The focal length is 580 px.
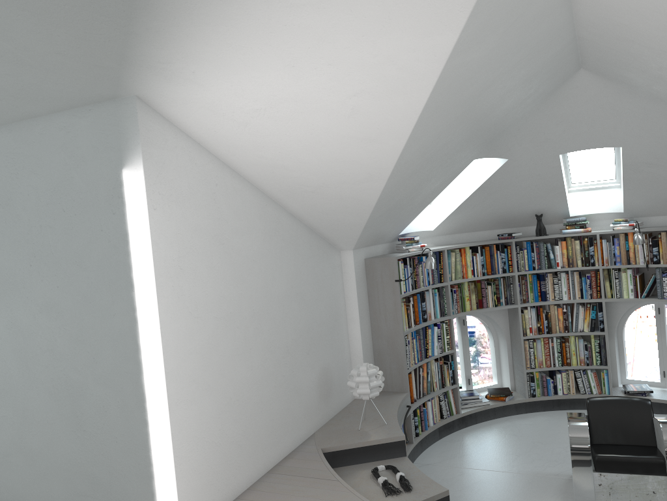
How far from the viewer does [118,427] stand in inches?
139

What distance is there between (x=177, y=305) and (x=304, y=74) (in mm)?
1572

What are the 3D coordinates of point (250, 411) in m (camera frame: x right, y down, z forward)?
(-0.59, 1.26, 4.10)

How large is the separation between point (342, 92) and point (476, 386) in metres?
14.0

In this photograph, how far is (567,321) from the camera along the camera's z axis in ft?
22.2

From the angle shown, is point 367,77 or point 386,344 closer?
point 367,77

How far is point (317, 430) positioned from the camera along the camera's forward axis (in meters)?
4.98

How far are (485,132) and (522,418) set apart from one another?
3636mm

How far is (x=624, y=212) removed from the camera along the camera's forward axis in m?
6.62

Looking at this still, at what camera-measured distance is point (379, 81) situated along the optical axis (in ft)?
9.84

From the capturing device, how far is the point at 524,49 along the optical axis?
134 inches

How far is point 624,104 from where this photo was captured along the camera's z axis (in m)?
5.09

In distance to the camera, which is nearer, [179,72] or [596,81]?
[179,72]

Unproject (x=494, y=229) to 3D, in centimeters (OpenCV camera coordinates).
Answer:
(196, -4, 706)

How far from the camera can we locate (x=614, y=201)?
6658 mm

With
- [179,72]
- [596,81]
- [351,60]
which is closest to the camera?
[351,60]

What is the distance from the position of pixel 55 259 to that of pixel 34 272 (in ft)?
0.70

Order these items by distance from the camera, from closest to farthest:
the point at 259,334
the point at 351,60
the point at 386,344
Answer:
the point at 351,60 < the point at 259,334 < the point at 386,344

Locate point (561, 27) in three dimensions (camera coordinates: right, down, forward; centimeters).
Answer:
(138, -124, 350)

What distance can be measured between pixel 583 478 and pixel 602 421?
1.96 feet

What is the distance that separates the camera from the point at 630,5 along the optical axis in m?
2.83

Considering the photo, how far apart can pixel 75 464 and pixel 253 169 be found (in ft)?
7.41
